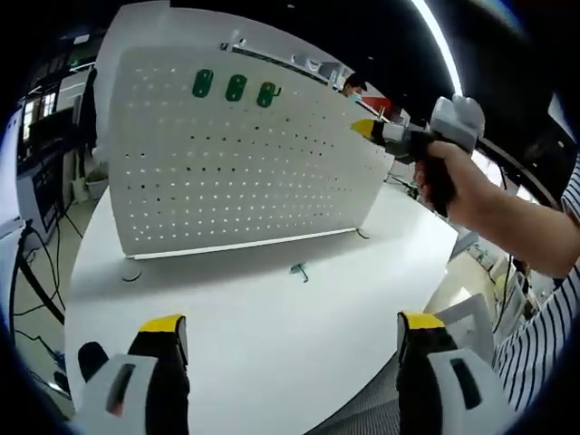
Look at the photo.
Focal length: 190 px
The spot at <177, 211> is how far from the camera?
29 cm
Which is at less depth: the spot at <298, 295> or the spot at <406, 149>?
the spot at <406, 149>
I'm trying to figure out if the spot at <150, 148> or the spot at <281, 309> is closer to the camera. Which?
the spot at <150, 148>
